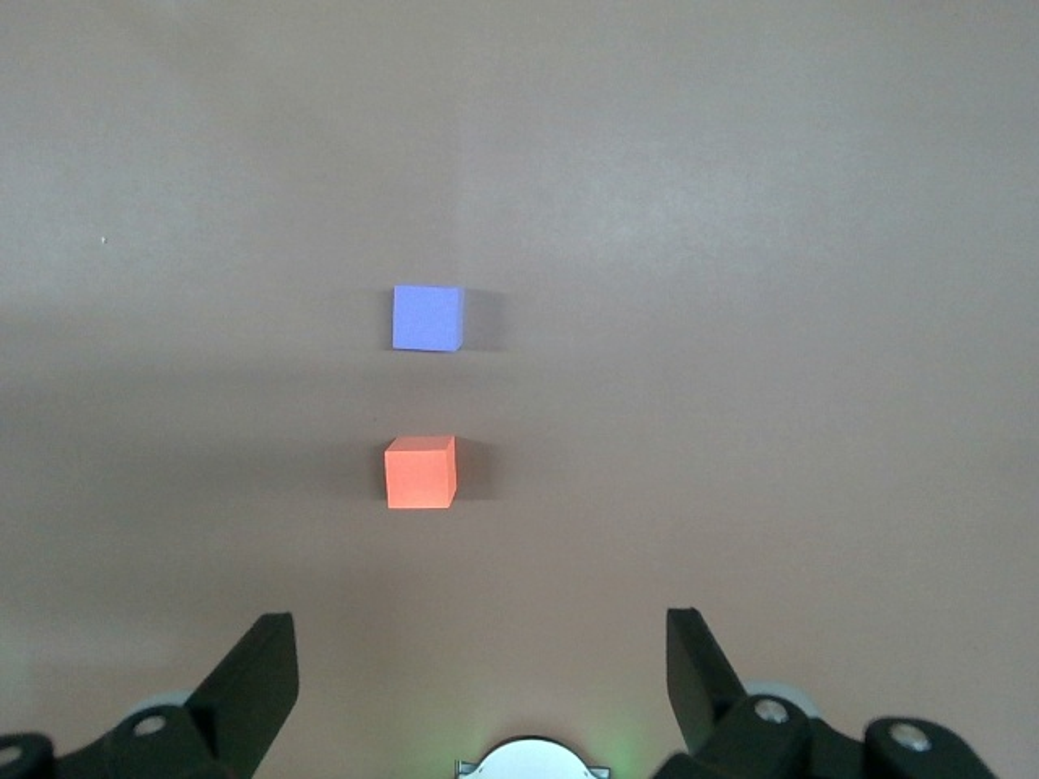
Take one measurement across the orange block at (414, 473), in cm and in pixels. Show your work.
Real span: about 6.8 cm
Edges: (387, 473), (455, 473)
Span in the image = 455 - 387 = 68 px
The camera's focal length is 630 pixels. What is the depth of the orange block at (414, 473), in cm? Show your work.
Distance from the camera = focal length * real span / span in the image = 630 * 6.8 / 68 = 63.0 cm
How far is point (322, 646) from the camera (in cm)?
73.2
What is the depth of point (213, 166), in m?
0.630
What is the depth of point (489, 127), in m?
0.615
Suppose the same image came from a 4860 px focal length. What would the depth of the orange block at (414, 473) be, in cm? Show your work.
Distance from the camera = focal length * real span / span in the image = 4860 * 6.8 / 68 = 486.0 cm
